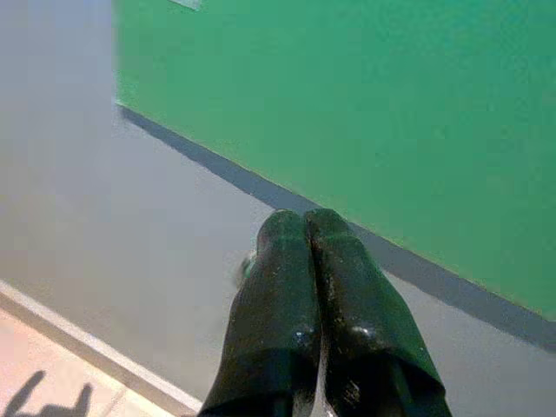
camera depth of pixel x=258, y=30 - 21.0 centimetres
depth separation pixel x=403, y=316 to pixel x=284, y=158 - 18.8 centimetres
pixel x=393, y=164 to pixel x=542, y=37 depth separation - 6.0 centimetres
3D dist pixel x=403, y=316 to pixel x=258, y=30 - 19.5 centimetres
